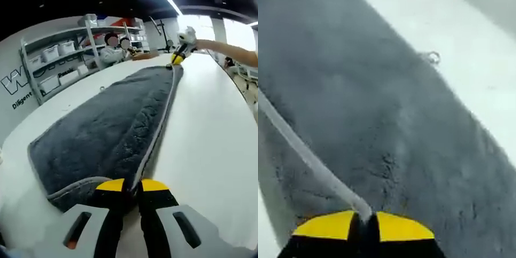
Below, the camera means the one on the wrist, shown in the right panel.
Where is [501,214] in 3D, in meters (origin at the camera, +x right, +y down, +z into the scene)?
(0.115, 0.087, 0.212)

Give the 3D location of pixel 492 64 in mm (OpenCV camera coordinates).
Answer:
(242, -138, 500)

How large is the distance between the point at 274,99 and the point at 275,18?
0.171 m

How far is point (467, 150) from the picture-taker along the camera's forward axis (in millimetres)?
259

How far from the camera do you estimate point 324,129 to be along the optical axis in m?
0.204

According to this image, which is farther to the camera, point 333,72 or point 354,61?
point 354,61

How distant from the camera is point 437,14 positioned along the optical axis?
0.612m

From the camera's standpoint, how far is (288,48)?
0.865 ft

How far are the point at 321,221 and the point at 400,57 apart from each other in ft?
0.930

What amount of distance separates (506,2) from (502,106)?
2.439 meters

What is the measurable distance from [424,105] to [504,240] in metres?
0.173

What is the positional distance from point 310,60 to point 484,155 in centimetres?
23.0

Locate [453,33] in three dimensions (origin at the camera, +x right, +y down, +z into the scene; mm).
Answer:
(166, -224, 539)

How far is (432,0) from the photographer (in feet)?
2.366

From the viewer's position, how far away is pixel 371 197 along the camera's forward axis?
17.6 cm

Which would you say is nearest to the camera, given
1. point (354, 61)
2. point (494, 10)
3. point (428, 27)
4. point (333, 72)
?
point (333, 72)

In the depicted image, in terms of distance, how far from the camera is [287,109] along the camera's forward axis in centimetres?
20.5

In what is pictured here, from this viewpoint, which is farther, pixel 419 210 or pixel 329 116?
pixel 329 116

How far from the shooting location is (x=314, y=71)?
252 millimetres

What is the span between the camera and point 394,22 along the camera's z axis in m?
0.450

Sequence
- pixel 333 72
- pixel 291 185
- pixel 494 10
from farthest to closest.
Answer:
pixel 494 10
pixel 333 72
pixel 291 185

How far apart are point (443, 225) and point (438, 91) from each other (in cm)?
18.3

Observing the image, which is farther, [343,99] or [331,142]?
[343,99]
